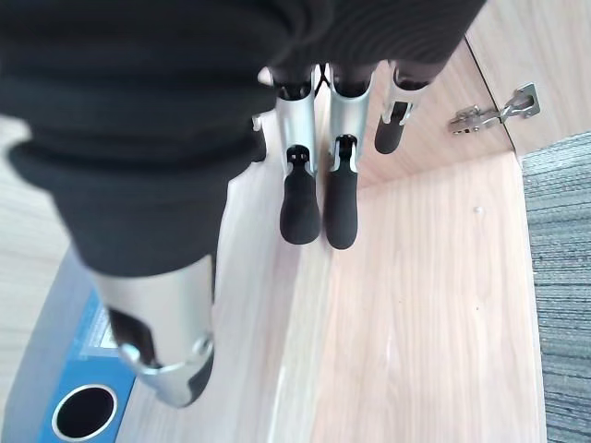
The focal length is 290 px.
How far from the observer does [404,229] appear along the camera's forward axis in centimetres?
40.0

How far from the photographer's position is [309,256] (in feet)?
0.379

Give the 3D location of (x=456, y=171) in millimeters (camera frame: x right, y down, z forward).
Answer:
(231, -86, 387)

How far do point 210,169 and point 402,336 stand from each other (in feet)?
1.159

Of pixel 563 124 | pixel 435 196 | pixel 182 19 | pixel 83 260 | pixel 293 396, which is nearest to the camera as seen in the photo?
pixel 182 19

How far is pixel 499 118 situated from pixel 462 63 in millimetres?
84

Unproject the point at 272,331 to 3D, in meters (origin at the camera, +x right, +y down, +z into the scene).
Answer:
(-0.003, 0.035, 0.107)

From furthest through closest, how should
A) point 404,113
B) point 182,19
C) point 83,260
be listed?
1. point 404,113
2. point 83,260
3. point 182,19

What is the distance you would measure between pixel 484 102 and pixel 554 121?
73 mm

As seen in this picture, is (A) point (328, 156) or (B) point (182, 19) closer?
(B) point (182, 19)

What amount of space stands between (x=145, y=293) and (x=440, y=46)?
0.291ft

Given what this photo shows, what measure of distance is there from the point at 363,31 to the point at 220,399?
4.80 inches

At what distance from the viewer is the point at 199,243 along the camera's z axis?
6.3 cm

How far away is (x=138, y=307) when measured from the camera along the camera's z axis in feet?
0.214

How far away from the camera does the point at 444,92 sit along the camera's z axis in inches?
12.35

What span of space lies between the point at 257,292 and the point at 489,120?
35.4 cm

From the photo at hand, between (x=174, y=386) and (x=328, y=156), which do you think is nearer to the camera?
(x=174, y=386)

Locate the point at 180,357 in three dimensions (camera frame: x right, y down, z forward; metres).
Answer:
(-0.026, 0.031, 0.074)

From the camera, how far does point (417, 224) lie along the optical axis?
39.0 centimetres

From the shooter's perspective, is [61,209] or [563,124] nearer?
[61,209]

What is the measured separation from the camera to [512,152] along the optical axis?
353 mm

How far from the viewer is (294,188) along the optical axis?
0.378 ft

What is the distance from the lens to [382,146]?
6.34 inches
